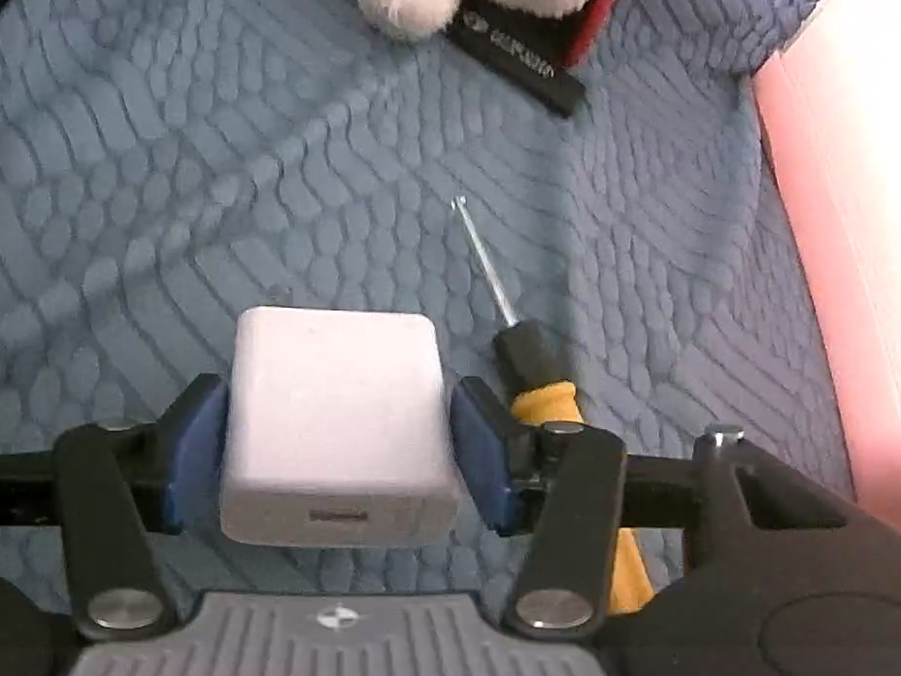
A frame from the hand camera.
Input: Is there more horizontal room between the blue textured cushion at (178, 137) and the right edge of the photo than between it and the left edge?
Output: Yes
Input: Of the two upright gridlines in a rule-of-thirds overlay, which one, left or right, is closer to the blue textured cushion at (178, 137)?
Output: Left
